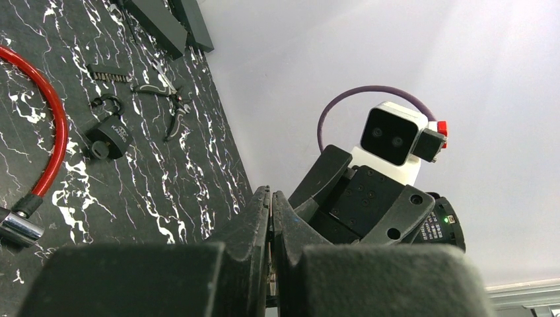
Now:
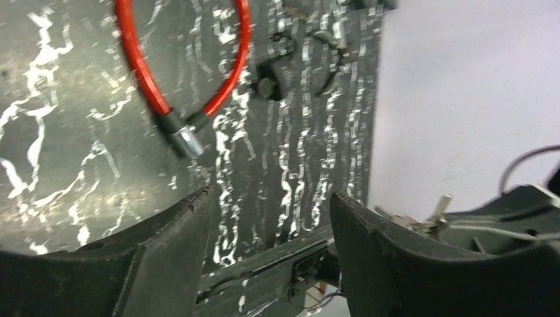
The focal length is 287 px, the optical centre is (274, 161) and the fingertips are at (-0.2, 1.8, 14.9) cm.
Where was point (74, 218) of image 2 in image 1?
out of view
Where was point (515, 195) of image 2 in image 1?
[322, 162]
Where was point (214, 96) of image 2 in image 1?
[43, 175]
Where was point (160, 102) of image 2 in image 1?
out of view
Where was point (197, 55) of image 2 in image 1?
[4, 143]
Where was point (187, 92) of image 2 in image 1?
[4, 181]
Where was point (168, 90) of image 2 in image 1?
out of view
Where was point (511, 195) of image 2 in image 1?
[319, 162]
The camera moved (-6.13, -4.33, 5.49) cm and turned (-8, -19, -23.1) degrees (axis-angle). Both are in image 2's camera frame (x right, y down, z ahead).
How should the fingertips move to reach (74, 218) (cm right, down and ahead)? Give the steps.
Same point in image 1: out of view, so can't triangulate
Estimated depth ≈ 25.9 cm
Right of the camera ≈ -18.3 cm
Down from the camera ≈ 5.2 cm
Offset = (right, down, depth) − fingertips = (-18.3, 5.2, 25.9) − (-0.2, 1.8, 14.9) = (-18.1, 3.4, 11.0) cm
If I closed now, would that point be between the fingertips? no
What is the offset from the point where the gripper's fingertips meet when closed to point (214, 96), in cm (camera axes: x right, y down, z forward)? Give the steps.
Same point in image 1: (43, 175)
Lens distortion: small, but the point shifts too little to triangulate reliably
Estimated depth ≈ 36.4 cm
Right of the camera = (x − centre x) × depth ÷ focal length = (214 − 274) × 36.4 ÷ 287 = -7.6 cm
Down from the camera = (y − centre y) × depth ÷ focal length = (96 − 161) × 36.4 ÷ 287 = -8.2 cm
Offset = (right, down, depth) − fingertips = (-7.6, -8.2, 36.4) − (-0.2, 1.8, 14.9) = (-7.4, -10.0, 21.5) cm
If I closed now, would that point be between the fingertips? no
